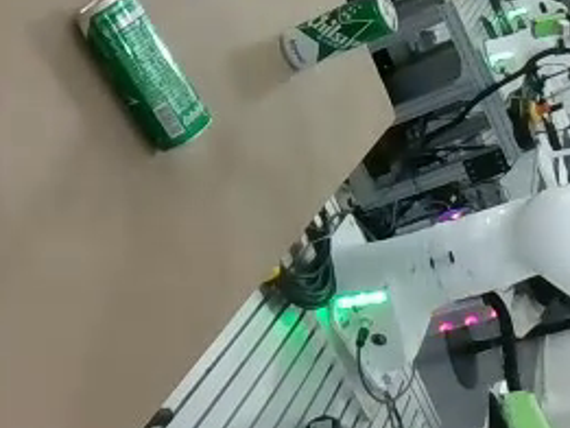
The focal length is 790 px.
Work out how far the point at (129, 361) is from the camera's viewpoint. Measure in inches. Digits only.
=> 23.8
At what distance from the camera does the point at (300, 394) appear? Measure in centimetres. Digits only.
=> 97.7
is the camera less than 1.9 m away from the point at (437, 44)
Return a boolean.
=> False
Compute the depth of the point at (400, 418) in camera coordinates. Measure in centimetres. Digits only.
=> 117.3
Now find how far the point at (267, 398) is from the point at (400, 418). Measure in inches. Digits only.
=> 13.0
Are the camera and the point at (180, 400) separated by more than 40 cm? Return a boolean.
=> True
